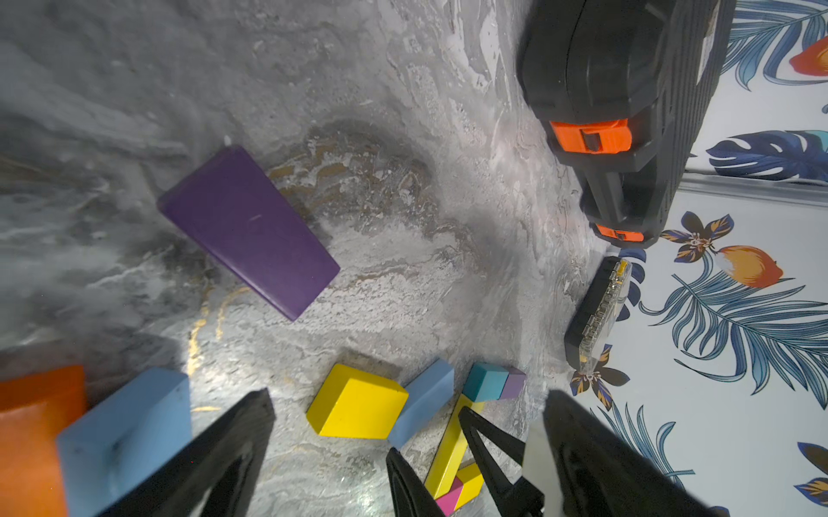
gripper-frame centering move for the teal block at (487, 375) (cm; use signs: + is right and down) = 7.6, 13.9
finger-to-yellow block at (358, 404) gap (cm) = 7.5
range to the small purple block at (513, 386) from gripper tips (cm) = 28.7
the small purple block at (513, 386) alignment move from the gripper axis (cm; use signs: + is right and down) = 12.2, 19.9
